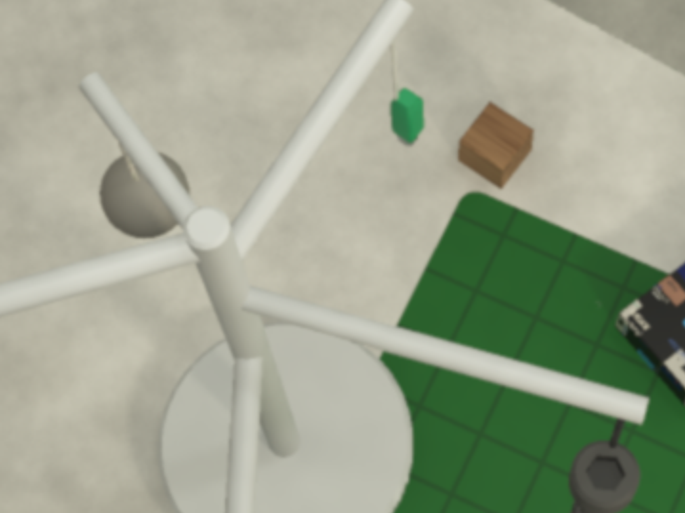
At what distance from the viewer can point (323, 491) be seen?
1.01m

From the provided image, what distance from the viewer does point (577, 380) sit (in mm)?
738

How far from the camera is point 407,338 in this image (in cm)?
75.2

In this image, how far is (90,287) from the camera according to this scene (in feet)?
2.31

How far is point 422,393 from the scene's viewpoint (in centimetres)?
104.3

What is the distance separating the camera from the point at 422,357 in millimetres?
751

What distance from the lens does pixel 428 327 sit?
105.7cm

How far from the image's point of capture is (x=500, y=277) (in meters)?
1.06
